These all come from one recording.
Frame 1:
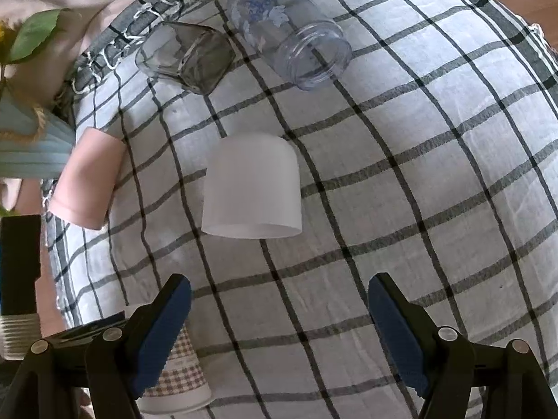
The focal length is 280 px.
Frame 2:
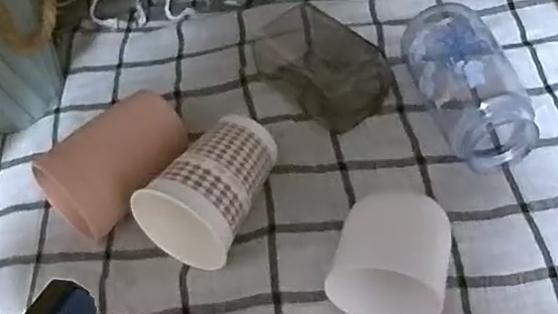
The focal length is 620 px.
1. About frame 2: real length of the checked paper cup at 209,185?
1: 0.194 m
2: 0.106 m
2
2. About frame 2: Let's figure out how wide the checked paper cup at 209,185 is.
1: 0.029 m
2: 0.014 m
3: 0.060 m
3
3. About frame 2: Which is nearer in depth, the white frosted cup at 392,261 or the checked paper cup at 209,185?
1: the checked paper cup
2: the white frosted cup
2
